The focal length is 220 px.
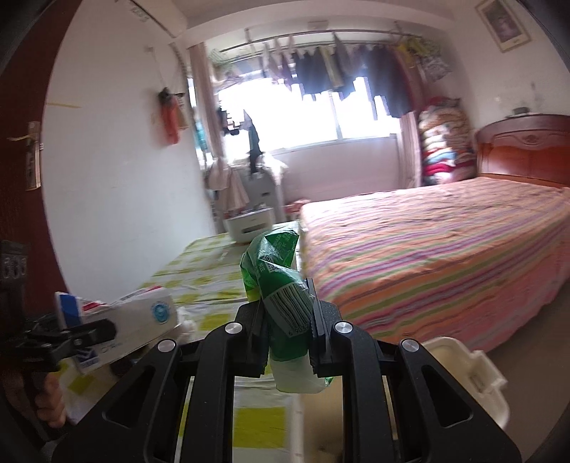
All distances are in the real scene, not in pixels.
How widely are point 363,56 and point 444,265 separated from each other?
2576 millimetres

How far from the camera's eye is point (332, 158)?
2.706m

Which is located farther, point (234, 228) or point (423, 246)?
point (234, 228)

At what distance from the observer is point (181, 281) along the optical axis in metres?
0.623

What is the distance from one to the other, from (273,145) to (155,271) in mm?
2254

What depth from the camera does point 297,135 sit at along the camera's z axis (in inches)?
105.42

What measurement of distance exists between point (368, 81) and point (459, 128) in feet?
3.923

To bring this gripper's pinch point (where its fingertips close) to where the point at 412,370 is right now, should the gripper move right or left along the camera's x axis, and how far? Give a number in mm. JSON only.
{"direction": "right", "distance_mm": 42}

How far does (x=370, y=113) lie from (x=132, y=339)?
295.2 cm

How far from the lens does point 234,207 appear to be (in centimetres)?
200.0

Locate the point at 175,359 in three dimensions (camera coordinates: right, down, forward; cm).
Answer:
(-4.0, 4.5, 6.2)

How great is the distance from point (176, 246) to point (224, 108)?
56.12 inches

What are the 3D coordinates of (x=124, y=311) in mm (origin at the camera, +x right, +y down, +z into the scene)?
(-147, 70, 150)

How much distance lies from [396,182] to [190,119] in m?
2.605

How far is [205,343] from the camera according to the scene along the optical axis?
7.1 cm

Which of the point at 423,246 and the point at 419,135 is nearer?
the point at 423,246

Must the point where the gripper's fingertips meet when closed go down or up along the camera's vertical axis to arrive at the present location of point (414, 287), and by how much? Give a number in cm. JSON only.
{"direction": "down", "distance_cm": 7.1}

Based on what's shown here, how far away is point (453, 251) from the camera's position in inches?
16.50

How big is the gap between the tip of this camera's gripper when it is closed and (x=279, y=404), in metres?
0.165

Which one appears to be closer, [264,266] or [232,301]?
[264,266]

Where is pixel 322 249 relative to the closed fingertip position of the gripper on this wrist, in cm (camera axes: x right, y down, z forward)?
(11.4, 1.2, 55.1)

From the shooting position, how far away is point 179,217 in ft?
4.295

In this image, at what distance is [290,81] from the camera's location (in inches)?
80.84

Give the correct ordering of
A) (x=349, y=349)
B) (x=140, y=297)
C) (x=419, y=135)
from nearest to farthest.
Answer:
(x=349, y=349) < (x=140, y=297) < (x=419, y=135)

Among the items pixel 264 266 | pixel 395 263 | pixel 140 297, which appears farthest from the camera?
pixel 395 263

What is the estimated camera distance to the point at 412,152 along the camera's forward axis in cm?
237.5

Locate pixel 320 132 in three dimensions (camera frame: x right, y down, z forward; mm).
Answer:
(455, -1335, 2653)
